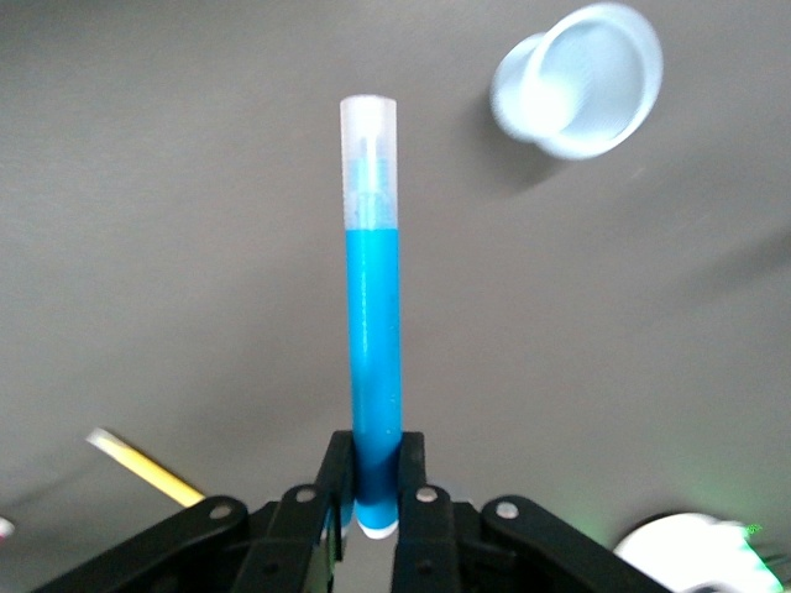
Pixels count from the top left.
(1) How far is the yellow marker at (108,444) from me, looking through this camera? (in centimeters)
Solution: 47.9 cm
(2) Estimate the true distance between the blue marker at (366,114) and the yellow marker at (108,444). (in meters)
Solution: 0.492 m
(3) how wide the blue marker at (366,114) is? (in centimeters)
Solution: 1.4 cm
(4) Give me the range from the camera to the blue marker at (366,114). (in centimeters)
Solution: 13.0 cm
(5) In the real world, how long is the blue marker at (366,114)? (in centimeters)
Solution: 13.4 cm
